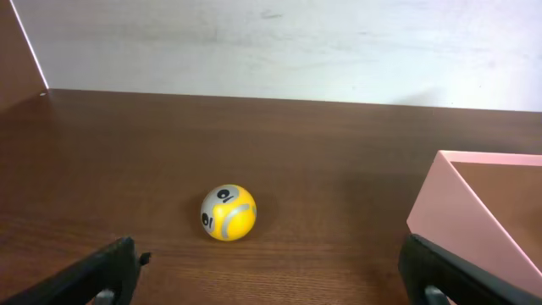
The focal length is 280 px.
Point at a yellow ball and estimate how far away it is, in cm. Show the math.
Location: (229, 206)
Opposite edges: (228, 185), (228, 241)
Size in pixels = 241 − 185 = 56 px
Real size ≈ 5.7 cm
Depth = focal length × real size ÷ size in pixels = 280 × 5.7 ÷ 56 = 28.5 cm
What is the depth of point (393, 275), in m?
0.27
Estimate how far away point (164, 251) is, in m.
0.28
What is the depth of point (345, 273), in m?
0.27
